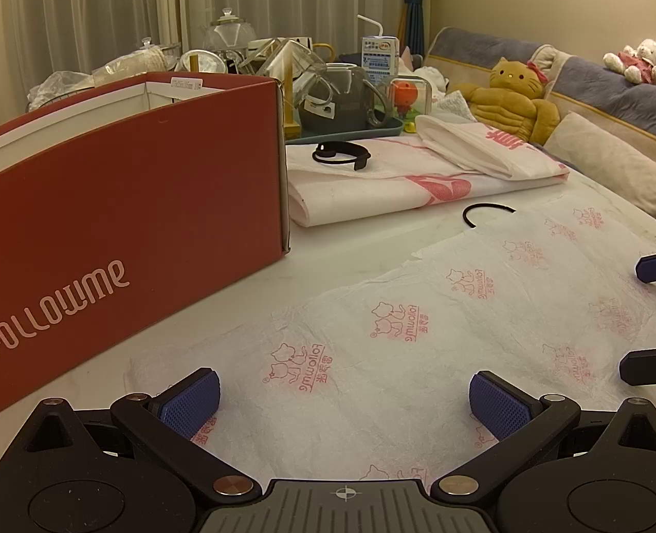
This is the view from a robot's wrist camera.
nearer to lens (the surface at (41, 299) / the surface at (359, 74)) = the surface at (41, 299)
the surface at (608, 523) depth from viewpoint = 1.5 in
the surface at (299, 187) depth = 10.0 in
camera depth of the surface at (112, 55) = 61.5 in
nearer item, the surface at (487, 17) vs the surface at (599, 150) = the surface at (599, 150)
